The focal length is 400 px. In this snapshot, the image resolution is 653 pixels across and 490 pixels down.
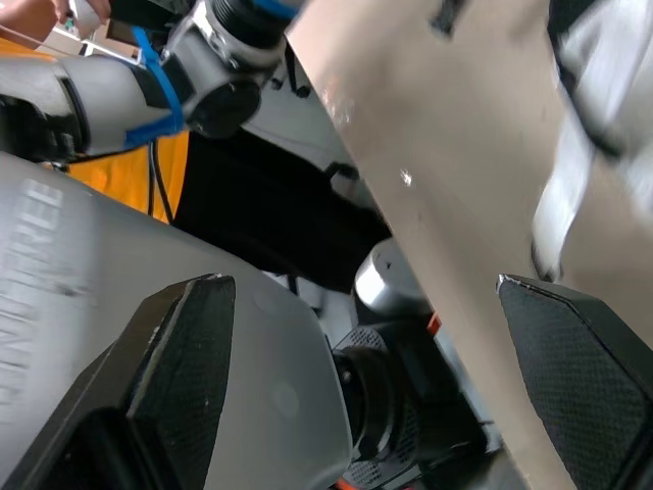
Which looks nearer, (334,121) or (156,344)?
(156,344)

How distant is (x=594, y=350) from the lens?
0.219 feet

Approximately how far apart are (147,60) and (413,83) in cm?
19.7

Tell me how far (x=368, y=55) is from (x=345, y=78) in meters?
0.03

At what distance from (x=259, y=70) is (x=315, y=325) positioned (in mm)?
193

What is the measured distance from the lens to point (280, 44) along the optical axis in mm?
285

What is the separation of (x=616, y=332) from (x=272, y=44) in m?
0.28

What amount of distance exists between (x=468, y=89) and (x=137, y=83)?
22.4 centimetres

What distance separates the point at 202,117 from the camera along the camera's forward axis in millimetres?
311

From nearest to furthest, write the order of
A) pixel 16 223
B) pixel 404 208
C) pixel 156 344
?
pixel 156 344, pixel 16 223, pixel 404 208

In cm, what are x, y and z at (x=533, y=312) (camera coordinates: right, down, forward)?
(4.5, 1.4, 8.6)

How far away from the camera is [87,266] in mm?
192

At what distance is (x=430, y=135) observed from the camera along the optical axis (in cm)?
25.5

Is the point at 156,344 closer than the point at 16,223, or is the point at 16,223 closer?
the point at 156,344

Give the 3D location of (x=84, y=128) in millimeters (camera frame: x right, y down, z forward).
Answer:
(-158, -79, 261)

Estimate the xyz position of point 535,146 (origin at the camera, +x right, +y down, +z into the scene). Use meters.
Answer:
(0.102, -0.049, 0.193)

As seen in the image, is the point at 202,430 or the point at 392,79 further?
the point at 392,79

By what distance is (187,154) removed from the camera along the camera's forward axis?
715 millimetres

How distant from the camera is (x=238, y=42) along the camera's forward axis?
271 mm

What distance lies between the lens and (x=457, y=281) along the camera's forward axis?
212 mm

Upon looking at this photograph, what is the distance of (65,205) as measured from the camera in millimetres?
206

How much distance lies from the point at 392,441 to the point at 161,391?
31.1 centimetres

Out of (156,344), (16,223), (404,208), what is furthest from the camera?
(404,208)
